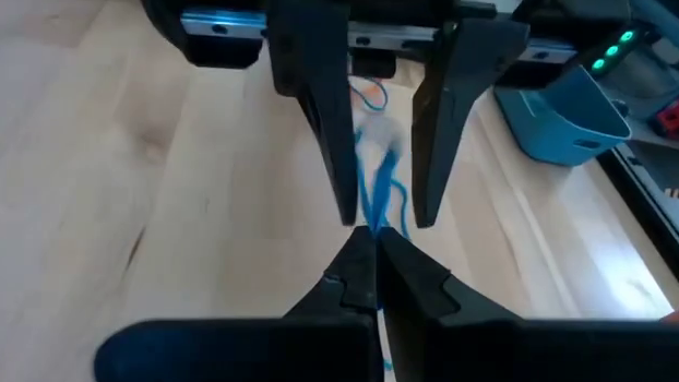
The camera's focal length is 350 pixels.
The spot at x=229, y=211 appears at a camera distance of 25.1cm.
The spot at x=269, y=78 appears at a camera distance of 34.3cm.
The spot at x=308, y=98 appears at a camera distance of 14.6cm.
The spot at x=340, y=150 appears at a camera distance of 14.0cm.
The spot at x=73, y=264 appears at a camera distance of 20.2cm.
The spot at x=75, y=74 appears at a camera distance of 27.7cm.
